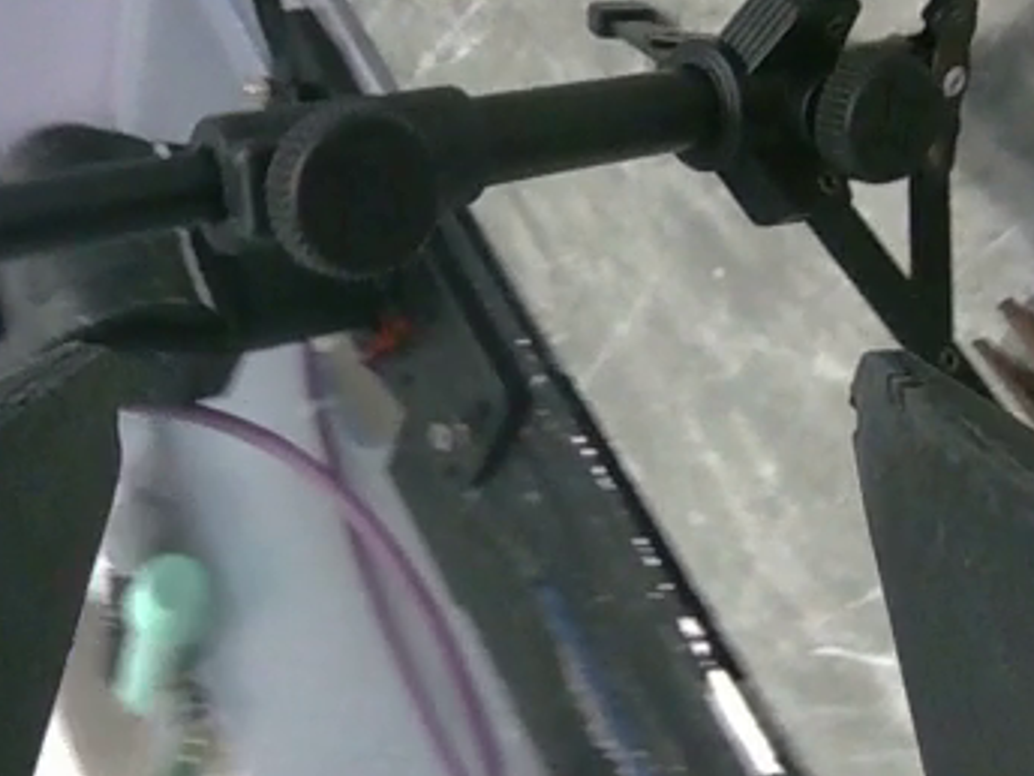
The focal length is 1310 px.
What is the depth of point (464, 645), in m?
0.492
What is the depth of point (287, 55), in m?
0.514
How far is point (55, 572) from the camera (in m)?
0.127
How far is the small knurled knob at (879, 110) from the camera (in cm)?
21.4
